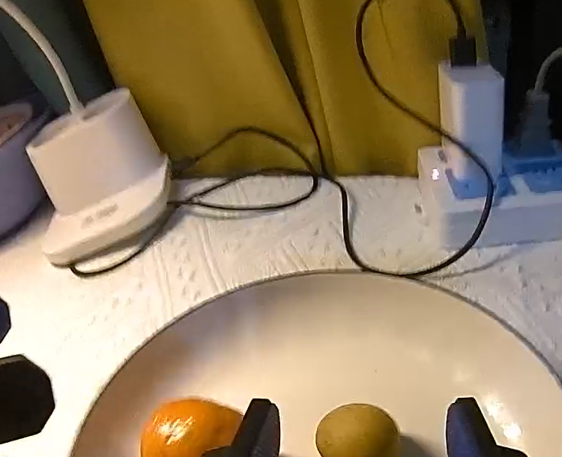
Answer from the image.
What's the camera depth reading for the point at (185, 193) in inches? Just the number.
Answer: 13.2
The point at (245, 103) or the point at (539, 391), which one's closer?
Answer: point at (539, 391)
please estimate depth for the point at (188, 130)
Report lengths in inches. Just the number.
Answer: 13.3
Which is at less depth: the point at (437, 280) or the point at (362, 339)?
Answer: point at (362, 339)
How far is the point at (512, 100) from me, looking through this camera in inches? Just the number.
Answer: 9.8
